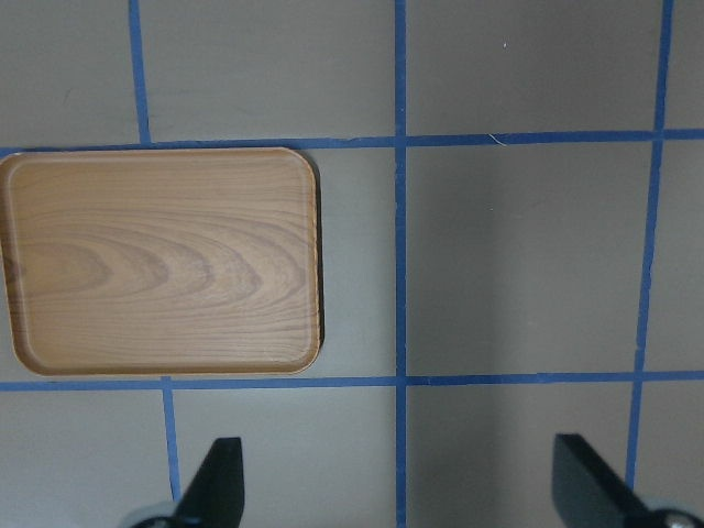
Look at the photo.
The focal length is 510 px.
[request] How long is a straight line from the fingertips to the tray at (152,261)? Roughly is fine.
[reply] Roughly 41 centimeters
